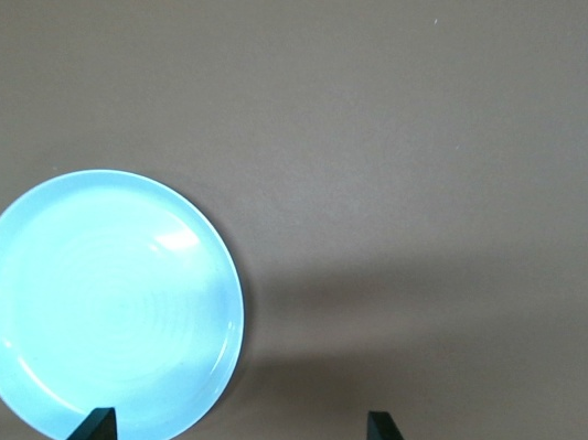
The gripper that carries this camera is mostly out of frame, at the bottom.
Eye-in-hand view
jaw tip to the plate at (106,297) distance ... 168 mm
